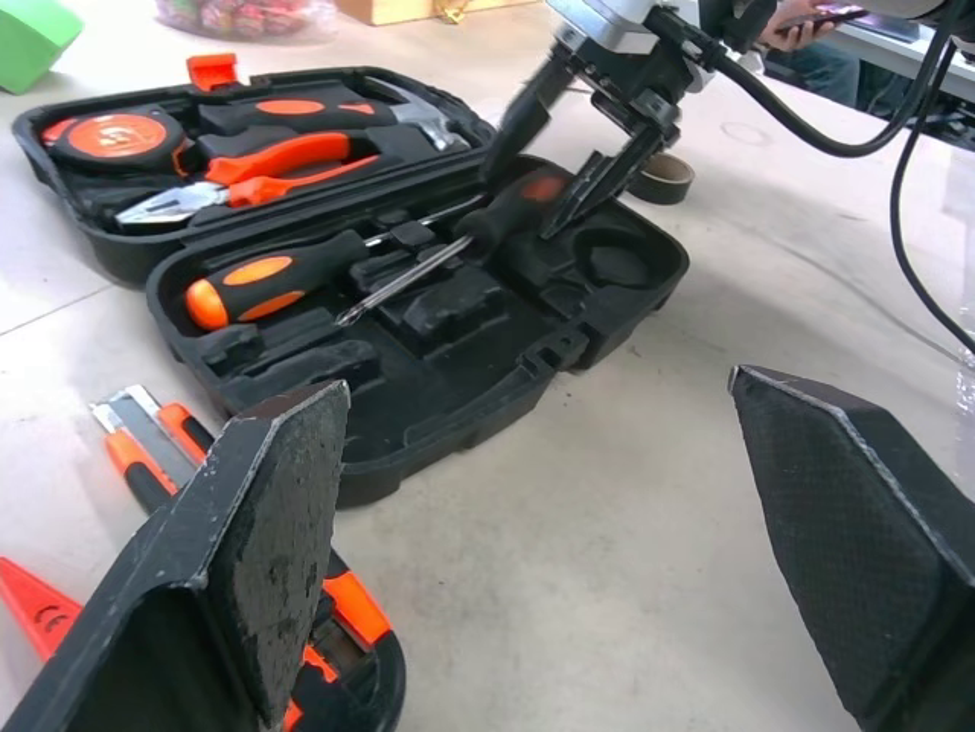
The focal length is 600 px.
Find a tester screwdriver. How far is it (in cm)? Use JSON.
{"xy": [520, 206], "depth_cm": 31.9}
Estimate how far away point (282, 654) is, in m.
0.071
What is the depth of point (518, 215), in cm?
31.7
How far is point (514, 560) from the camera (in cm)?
20.2
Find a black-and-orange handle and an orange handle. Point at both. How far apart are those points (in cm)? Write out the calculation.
Black-and-orange handle: at (249, 290), depth ≈ 24.0 cm
Orange handle: at (302, 151), depth ≈ 32.2 cm
Offset across the image ≈ 8.6 cm
Depth offset = 32.2 − 24.0 = 8.2 cm
Distance = √(offset across the image² + depth offset²) = √(8.6² + 8.2²) = 11.9 cm
